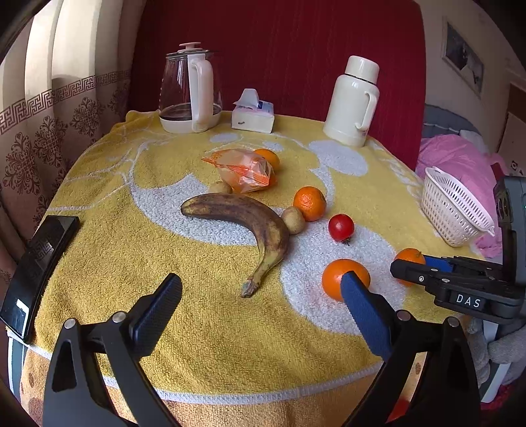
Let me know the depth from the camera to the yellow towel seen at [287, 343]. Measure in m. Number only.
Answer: 0.124
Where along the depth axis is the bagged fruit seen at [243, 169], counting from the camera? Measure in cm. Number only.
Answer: 21.1
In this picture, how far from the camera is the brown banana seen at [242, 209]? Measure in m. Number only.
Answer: 0.198
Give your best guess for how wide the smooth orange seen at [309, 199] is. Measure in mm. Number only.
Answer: 39
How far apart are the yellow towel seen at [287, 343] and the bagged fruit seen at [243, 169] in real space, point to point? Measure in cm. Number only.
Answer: 17.0
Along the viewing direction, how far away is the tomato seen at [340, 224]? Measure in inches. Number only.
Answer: 7.9
